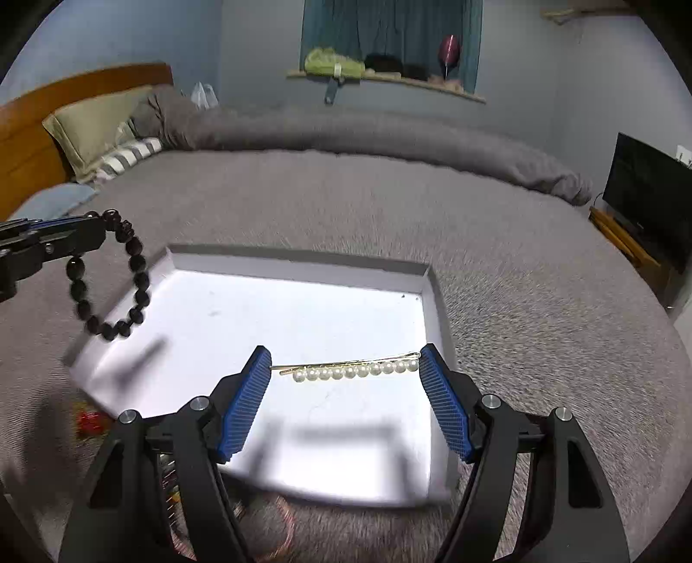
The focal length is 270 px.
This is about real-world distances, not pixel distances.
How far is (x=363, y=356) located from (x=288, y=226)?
227mm

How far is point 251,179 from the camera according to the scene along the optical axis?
1.668 feet

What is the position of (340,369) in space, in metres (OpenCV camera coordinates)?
(-0.001, 0.038, 0.114)

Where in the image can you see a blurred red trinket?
(91, 421)

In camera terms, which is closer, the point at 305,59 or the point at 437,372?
the point at 437,372

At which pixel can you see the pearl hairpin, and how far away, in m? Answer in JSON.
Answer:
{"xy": [352, 369], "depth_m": 0.114}

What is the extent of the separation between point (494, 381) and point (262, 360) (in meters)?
0.173

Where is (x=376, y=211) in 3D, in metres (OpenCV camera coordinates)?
(0.054, -0.112, 0.398)

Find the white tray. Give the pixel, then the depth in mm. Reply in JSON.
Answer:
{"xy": [302, 264], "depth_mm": 247}

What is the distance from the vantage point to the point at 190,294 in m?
0.242

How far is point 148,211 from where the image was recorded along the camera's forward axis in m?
0.403

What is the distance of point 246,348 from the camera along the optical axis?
198mm

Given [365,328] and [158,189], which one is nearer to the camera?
[365,328]

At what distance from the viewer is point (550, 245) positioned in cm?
36.2

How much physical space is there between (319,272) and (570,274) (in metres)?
0.372

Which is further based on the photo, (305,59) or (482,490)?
(305,59)

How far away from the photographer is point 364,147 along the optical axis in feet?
2.187

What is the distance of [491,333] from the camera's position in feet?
0.702

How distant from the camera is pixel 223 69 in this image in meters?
1.571

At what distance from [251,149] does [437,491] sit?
2.841 feet
